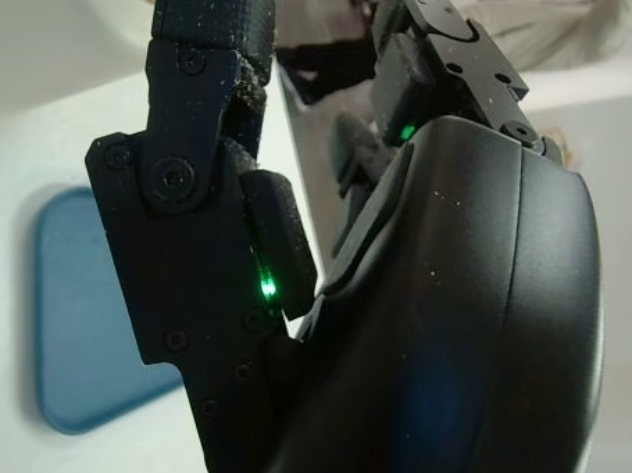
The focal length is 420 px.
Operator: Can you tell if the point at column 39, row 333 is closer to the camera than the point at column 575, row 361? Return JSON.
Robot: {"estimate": false}
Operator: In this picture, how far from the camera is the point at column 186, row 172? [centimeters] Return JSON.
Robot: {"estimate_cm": 7.5}
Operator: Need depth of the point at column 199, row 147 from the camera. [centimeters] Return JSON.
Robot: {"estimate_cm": 7.5}
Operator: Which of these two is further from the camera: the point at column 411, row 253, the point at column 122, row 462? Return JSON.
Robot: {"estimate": "point at column 122, row 462"}
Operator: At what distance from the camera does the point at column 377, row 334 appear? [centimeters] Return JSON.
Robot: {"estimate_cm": 6.4}
